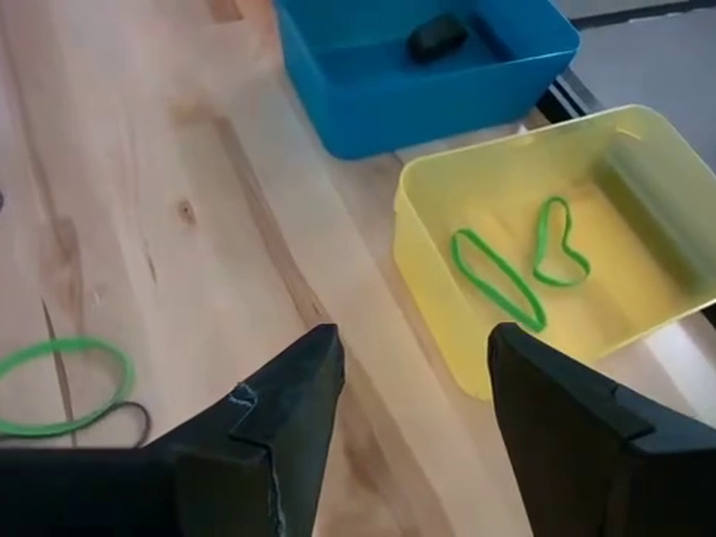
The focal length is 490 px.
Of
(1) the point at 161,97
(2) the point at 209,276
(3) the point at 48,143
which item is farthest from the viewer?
(1) the point at 161,97

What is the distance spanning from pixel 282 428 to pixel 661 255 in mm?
327

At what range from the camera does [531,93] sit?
33.6 centimetres

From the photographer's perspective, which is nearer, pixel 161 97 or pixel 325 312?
pixel 325 312

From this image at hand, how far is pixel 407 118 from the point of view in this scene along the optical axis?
30.8 cm

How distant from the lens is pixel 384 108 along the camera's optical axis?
0.290 m

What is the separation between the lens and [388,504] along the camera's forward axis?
23.1 centimetres

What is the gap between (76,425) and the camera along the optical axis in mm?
231

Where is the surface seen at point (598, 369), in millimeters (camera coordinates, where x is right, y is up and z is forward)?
(140, -59, 276)

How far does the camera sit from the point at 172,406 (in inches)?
9.51

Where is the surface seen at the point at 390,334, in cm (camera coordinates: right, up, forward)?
(1.8, -3.7, 27.2)

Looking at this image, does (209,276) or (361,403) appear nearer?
(361,403)

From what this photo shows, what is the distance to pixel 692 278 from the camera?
11.61 inches

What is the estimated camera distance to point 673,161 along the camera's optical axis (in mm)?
287

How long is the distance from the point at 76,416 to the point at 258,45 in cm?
28.4

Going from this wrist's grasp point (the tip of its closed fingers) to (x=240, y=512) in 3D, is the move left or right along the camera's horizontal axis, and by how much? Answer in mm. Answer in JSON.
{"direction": "left", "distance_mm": 26}

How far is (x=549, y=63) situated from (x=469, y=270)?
14.7 centimetres

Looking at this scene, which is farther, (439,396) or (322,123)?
(322,123)

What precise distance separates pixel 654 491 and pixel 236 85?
35.6 centimetres

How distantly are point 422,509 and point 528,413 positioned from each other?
173 millimetres

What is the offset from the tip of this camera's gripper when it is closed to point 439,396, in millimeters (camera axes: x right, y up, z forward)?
(29, -51, 150)

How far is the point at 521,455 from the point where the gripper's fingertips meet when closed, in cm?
3.1

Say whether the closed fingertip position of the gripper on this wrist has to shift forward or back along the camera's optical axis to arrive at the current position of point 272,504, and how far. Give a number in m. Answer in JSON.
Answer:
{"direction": "back", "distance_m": 0.051}

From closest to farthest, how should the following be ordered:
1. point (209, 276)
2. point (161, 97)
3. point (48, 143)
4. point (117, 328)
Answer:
1. point (117, 328)
2. point (209, 276)
3. point (48, 143)
4. point (161, 97)

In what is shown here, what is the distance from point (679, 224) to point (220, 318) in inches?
11.18

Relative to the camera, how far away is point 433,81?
283mm

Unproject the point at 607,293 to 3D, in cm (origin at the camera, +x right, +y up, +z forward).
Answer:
(15.8, -1.6, 29.9)
